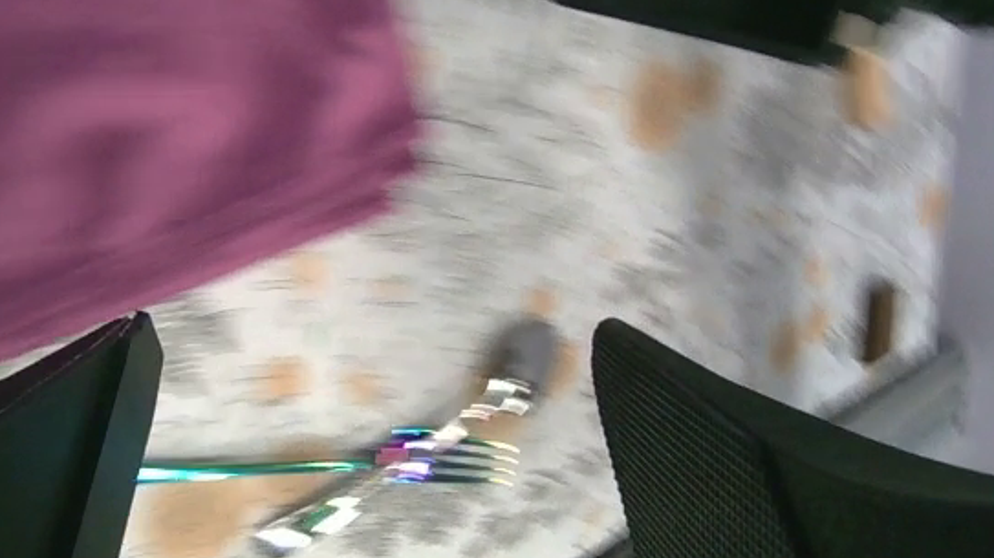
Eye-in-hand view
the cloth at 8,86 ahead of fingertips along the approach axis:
10 cm.
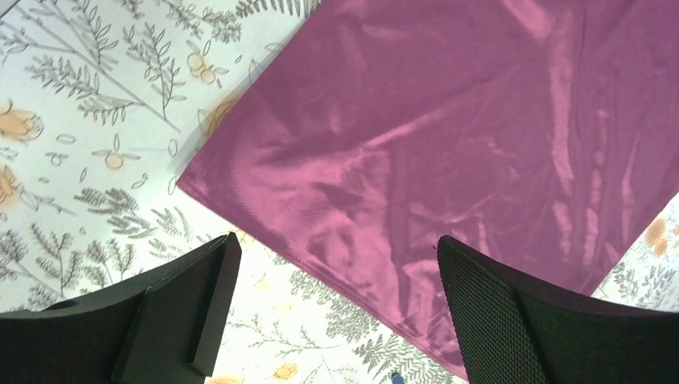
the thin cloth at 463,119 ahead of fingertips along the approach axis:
16 cm.
